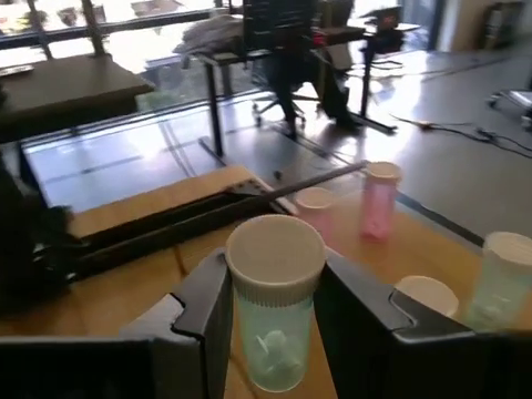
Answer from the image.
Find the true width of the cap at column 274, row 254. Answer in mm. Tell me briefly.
Around 25 mm, I'd say.

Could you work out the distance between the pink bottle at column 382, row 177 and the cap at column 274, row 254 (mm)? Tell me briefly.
It's about 193 mm.

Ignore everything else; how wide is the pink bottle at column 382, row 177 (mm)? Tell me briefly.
Best guess: 24 mm.

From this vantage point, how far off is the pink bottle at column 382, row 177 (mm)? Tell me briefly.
The camera is 259 mm from the pink bottle at column 382, row 177.

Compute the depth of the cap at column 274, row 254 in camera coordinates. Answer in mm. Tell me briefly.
About 93 mm.

